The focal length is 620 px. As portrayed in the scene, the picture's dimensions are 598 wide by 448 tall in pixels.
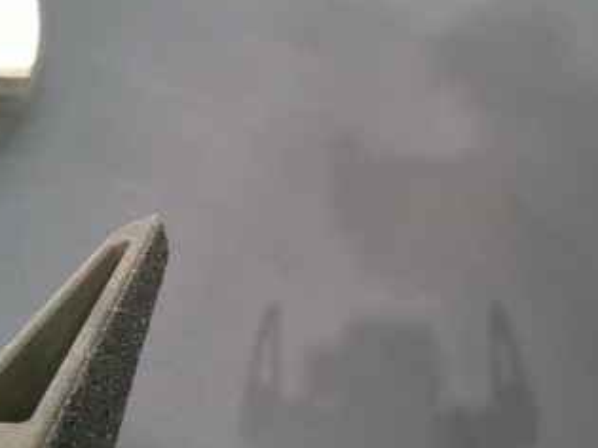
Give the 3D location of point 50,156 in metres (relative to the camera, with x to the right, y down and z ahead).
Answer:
(-0.120, -0.032, 0.310)

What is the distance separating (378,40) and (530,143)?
8.6 centimetres

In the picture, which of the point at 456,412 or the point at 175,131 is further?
the point at 175,131

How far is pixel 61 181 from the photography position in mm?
307

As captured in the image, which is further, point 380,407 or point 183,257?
point 183,257

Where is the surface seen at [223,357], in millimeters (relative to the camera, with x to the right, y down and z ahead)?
(-35, 62, 284)

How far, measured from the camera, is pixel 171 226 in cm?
29.7

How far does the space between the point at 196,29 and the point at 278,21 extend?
0.131 feet

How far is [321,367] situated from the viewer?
0.28 m

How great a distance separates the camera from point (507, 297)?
272mm

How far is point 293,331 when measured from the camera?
0.926ft

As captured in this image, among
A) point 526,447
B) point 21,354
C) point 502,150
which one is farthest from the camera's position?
point 502,150

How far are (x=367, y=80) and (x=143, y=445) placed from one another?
199 mm

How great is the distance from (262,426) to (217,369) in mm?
33

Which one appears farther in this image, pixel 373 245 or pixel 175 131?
pixel 175 131

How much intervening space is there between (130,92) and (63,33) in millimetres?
47

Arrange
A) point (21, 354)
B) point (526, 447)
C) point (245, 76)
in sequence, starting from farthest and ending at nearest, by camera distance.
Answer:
point (245, 76) > point (526, 447) > point (21, 354)

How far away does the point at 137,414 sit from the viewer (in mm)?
285

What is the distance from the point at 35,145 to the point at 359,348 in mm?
185

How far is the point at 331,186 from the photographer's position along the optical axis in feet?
0.95

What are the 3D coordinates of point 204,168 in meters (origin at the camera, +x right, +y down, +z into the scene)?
(-0.044, -0.026, 0.299)

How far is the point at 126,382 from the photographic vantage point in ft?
0.35

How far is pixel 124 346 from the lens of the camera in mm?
107
